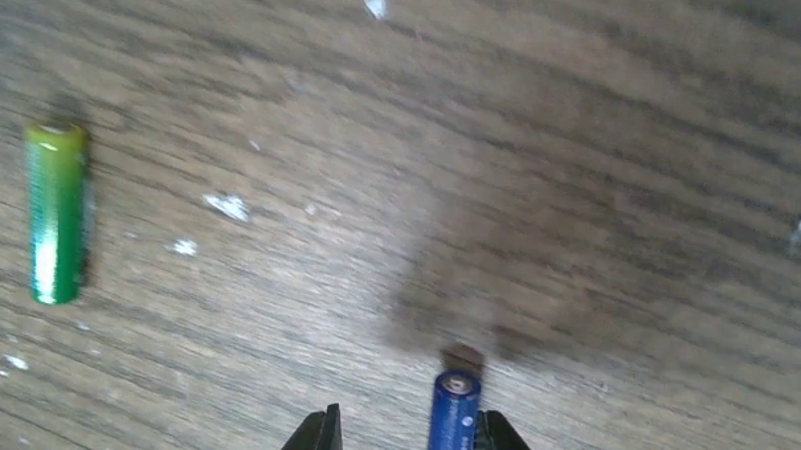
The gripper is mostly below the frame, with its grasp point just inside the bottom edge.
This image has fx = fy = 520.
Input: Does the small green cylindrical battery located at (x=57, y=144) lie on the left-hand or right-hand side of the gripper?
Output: left
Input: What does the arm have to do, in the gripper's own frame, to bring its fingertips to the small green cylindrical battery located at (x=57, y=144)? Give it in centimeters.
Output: 7.9 to the left / 4.7 up / 3.5 forward
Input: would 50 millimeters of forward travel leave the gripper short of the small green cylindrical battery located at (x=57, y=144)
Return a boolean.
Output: False
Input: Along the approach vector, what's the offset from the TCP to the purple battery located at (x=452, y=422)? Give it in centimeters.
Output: 1.3
